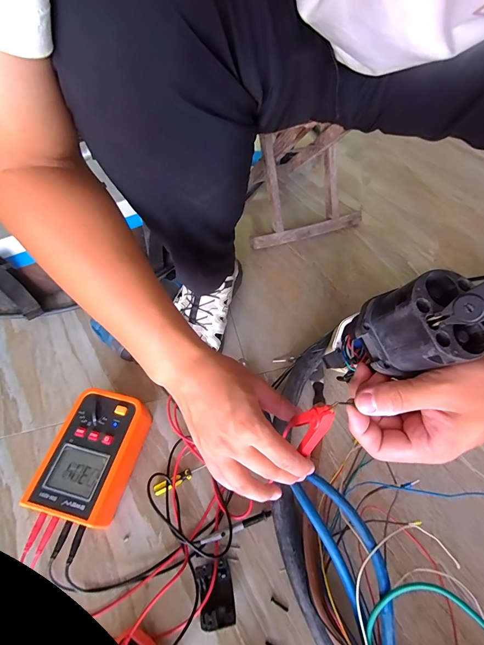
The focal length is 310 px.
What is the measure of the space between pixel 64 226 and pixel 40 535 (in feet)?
1.255

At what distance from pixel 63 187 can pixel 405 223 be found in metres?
0.771

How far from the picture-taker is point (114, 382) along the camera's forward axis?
52.6cm

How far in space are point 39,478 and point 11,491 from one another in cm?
9.5

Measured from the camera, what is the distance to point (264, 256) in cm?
68.9

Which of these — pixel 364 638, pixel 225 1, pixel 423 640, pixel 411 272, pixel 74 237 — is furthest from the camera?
pixel 411 272

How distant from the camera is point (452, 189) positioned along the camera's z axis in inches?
33.78

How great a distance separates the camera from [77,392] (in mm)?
517

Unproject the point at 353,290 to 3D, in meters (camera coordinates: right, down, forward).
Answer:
(0.230, -0.065, 0.640)

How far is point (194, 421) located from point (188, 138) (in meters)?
0.221

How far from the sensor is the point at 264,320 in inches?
23.44

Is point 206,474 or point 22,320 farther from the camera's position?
point 22,320

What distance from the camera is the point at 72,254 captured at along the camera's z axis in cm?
23.9

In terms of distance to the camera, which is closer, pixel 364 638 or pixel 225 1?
pixel 225 1

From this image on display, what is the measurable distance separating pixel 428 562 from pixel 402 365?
0.347 meters

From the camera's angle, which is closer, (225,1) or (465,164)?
(225,1)

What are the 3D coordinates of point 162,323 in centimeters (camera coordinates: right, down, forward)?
(-6.8, 0.1, 26.3)

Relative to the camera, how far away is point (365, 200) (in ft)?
2.661

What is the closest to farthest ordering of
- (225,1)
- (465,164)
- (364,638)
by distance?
1. (225,1)
2. (364,638)
3. (465,164)

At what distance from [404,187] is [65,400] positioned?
0.962m

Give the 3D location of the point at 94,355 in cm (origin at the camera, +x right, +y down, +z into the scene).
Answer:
(-26.8, 6.0, 56.0)

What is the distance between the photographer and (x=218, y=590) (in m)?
0.374

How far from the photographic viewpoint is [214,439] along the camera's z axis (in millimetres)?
262
